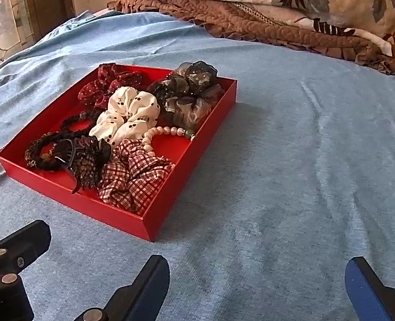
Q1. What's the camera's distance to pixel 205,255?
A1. 219 mm.

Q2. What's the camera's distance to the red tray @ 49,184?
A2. 252 mm.

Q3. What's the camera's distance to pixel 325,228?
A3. 228 mm.

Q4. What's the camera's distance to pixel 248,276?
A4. 202 mm.

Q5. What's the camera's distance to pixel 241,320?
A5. 176 mm.

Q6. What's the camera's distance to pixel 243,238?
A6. 230 mm.

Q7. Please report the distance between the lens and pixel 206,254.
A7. 220 mm.

